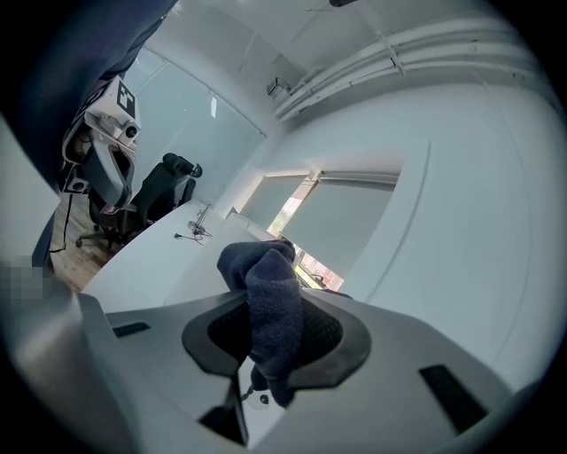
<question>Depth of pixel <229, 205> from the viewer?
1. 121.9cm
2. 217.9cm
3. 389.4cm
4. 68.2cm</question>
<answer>2.</answer>
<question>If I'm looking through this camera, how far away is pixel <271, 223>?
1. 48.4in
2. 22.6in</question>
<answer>1.</answer>
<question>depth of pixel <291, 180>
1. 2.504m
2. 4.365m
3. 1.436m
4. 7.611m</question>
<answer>3.</answer>
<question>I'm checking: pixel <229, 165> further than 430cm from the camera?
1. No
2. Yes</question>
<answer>1.</answer>
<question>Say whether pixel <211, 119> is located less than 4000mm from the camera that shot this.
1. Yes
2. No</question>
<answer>1.</answer>
